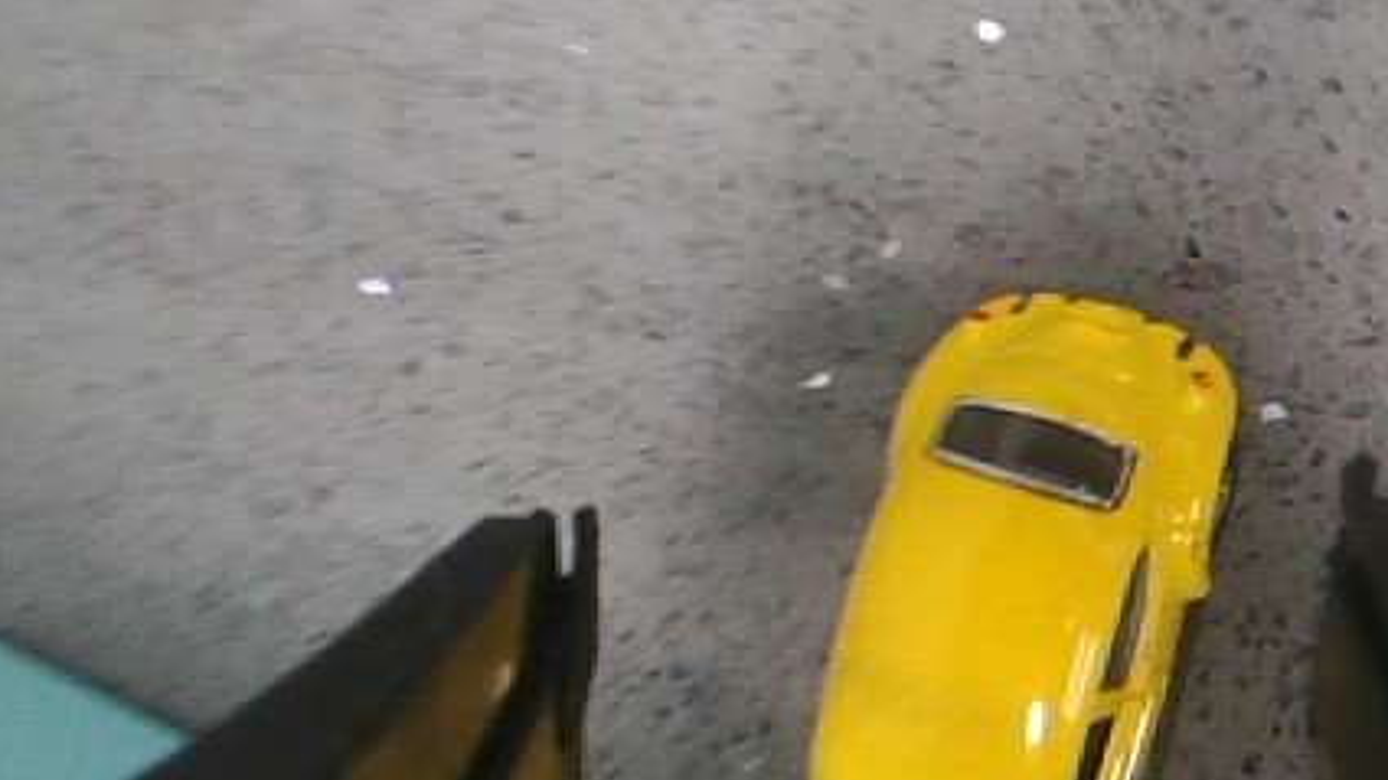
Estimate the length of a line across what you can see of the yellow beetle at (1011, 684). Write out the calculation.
Physical size: about 4.3 cm
Endpoints: (836, 637), (1157, 724)
Apparent size = sqrt((1157 - 836)^2 + (724 - 637)^2) = 333 px
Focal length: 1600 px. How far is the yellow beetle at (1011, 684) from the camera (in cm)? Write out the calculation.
Distance from the camera = focal length * physical size / apparent size = 1600 * 4.3 / 333 = 20.7 cm
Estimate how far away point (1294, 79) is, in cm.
23.4
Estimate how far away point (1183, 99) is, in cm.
23.9
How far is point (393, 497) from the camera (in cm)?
27.7
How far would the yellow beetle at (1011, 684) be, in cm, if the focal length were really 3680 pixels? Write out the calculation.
Distance from the camera = focal length * physical size / apparent size = 3680 * 4.3 / 333 = 47.5 cm
